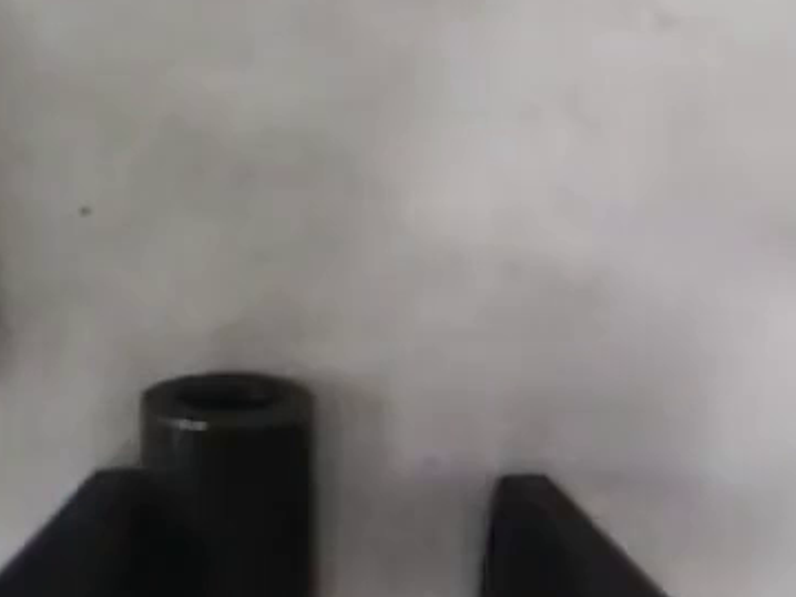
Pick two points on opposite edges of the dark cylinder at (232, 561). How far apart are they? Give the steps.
Real span ≈ 1.5 cm
Opposite edges: (160, 563), (313, 559)
Span in the image = √((313 - 160)² + (563 - 559)²) = 153 px
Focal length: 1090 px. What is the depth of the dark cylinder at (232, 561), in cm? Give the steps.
Distance from the camera = focal length · real span / span in the image = 1090 · 1.5 / 153 = 10.7 cm
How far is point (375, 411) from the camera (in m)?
0.117
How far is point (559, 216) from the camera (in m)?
0.115
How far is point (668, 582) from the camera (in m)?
0.122
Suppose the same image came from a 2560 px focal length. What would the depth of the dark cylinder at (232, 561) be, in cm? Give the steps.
Distance from the camera = focal length · real span / span in the image = 2560 · 1.5 / 153 = 25.1 cm
